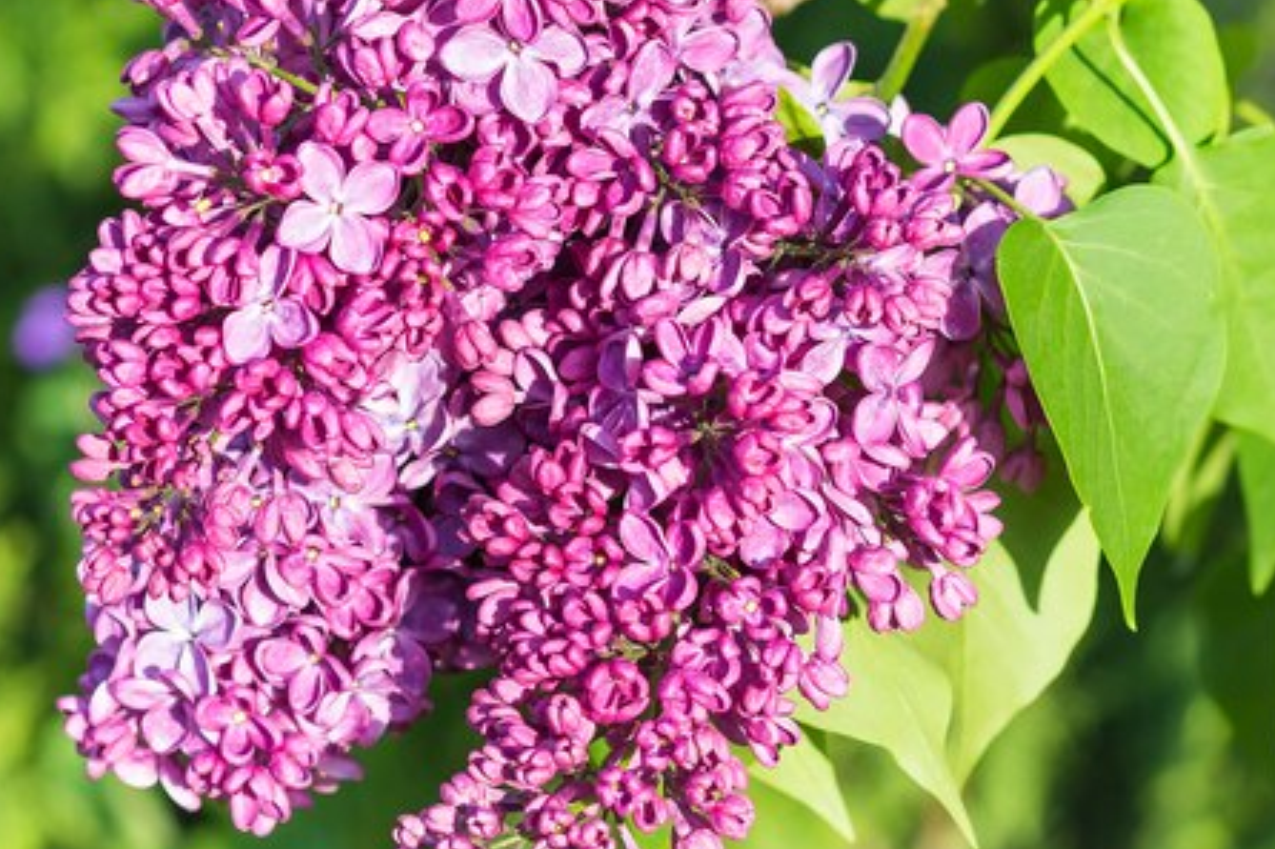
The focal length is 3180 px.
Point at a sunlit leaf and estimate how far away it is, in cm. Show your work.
Location: (1119, 353)
Edges: (1107, 198), (1130, 616)
Span in pixels = sqrt((1130 - 1107)^2 + (616 - 198)^2) = 419 px
Physical span: about 6.1 cm
Distance = focal length * physical span / span in pixels = 3180 * 6.1 / 419 = 46.3 cm
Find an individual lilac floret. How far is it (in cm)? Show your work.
Location: (341, 210)
Edges: (333, 150), (347, 272)
Span in pixels = sqrt((347 - 333)^2 + (272 - 150)^2) = 123 px
Physical span: about 1.7 cm
Distance = focal length * physical span / span in pixels = 3180 * 1.7 / 123 = 44.0 cm
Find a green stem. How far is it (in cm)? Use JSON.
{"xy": [1104, 10], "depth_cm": 50.4}
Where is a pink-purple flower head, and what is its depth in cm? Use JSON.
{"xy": [518, 330], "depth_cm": 45.8}
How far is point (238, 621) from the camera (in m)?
0.476
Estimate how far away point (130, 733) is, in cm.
50.2
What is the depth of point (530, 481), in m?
0.462
